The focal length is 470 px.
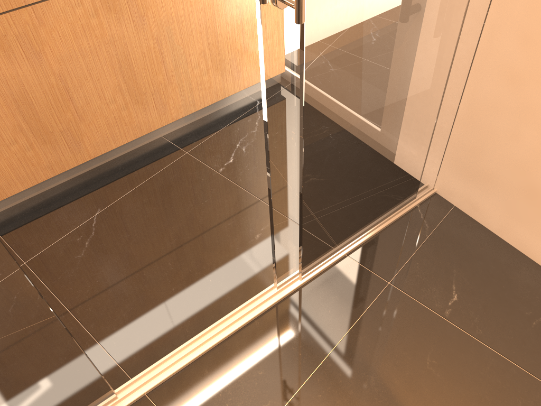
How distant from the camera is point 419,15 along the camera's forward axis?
145 cm

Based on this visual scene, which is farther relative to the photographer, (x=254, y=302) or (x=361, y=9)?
(x=254, y=302)

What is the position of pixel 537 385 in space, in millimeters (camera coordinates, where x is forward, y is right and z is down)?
(1711, 975, 664)

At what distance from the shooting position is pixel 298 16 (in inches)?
43.0

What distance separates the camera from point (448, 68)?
175 cm

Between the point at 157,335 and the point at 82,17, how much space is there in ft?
4.62

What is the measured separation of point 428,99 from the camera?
179cm

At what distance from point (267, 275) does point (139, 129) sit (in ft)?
3.70

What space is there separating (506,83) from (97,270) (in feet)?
6.18

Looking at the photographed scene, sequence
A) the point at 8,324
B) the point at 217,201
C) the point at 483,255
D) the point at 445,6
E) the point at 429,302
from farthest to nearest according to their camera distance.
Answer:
the point at 217,201 > the point at 483,255 > the point at 429,302 > the point at 445,6 > the point at 8,324

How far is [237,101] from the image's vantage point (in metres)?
2.98

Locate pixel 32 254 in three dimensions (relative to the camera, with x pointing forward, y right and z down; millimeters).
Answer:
(2217, -1126, 241)

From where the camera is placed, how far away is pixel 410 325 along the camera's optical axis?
1.89 m

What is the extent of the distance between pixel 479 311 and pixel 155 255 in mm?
1433

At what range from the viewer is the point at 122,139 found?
255 centimetres

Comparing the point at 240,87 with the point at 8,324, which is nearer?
the point at 8,324

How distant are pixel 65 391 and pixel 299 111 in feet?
3.80

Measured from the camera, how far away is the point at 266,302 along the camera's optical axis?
198 cm

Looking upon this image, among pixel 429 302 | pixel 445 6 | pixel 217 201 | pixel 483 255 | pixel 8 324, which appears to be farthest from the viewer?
pixel 217 201

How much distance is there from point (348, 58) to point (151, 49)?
1329mm

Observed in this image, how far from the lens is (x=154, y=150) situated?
269 centimetres

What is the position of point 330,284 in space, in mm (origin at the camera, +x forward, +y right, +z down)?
(2037, 263, 353)

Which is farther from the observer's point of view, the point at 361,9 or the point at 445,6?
the point at 445,6
